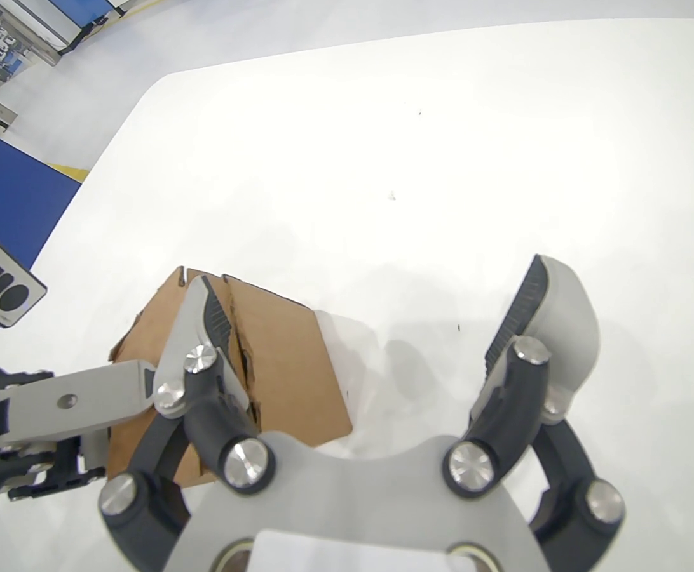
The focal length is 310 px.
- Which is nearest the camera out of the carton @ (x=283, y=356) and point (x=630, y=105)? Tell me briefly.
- Looks like the carton @ (x=283, y=356).
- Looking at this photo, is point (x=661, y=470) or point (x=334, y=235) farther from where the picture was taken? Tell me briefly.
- Point (x=334, y=235) is further.
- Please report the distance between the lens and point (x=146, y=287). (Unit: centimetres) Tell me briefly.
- The depth is 30.1 cm.
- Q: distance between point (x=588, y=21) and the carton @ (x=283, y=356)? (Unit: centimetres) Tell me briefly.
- It comes to 32.0 cm.
